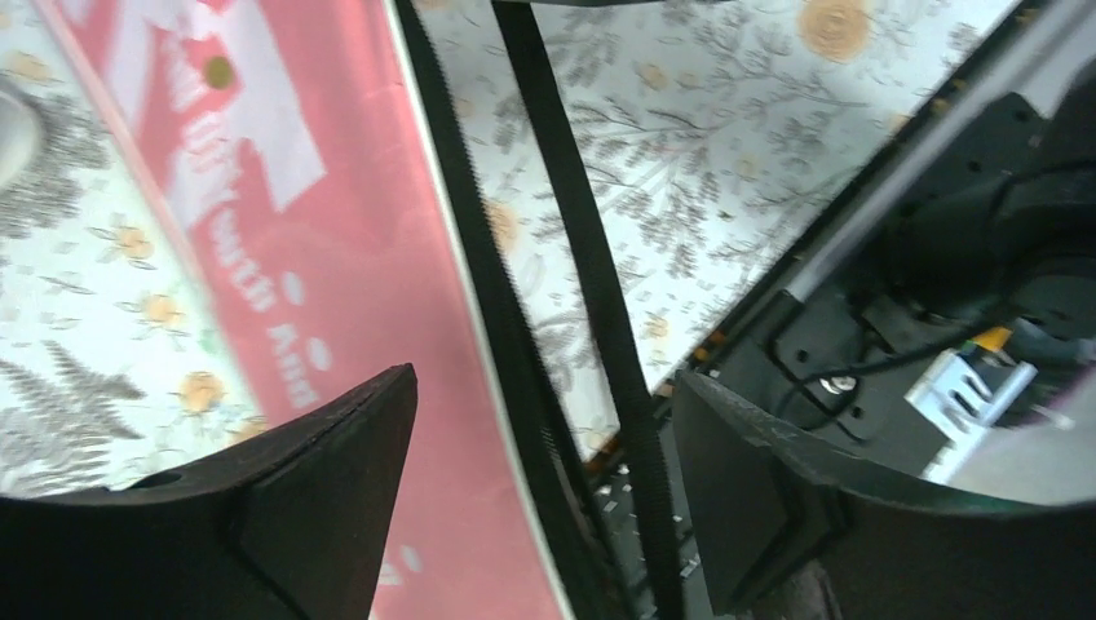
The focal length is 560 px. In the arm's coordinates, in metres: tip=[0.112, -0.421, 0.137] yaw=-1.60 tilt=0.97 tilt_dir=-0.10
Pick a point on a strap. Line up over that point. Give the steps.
Strap: at (606, 310)
Where the gripper would land: (518, 377)
Offset right in the picture ≈ 0.044 m
Offset up in the picture ≈ 0.034 m
Picture right, in the arm's axes = (cos(yaw), sin(yaw)) = (cos(-1.60), sin(-1.60)) = (-0.029, -1.000)
Picture up, in the arm's axes = (-sin(yaw), cos(yaw)) = (1.000, -0.029)
Move = offset right × picture right + offset up × picture up = 0.044 × (-0.029, -1.000) + 0.034 × (1.000, -0.029) = (0.033, -0.045) m
Goal = tip + move = (0.112, -0.421) + (0.033, -0.045) = (0.145, -0.466) m
Distance to move = √(0.033² + (-0.045)²) = 0.056 m
Lined up to begin with (within 0.02 m)? 0.056 ≥ 0.02, so no
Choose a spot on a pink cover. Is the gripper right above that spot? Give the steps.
Pink cover: at (279, 158)
Where the gripper would land: (518, 377)
Offset right in the picture ≈ -0.117 m
Offset up in the picture ≈ 0.105 m
Picture right, in the arm's axes = (cos(yaw), sin(yaw)) = (cos(-1.60), sin(-1.60)) = (-0.029, -1.000)
Picture up, in the arm's axes = (-sin(yaw), cos(yaw)) = (1.000, -0.029)
Move = offset right × picture right + offset up × picture up = -0.117 × (-0.029, -1.000) + 0.105 × (1.000, -0.029) = (0.108, 0.114) m
Goal = tip + move = (0.112, -0.421) + (0.108, 0.114) = (0.220, -0.307) m
Distance to move = √(0.108² + 0.114²) = 0.157 m
Lined up (within 0.02 m)? 0.157 ≥ 0.02, so no
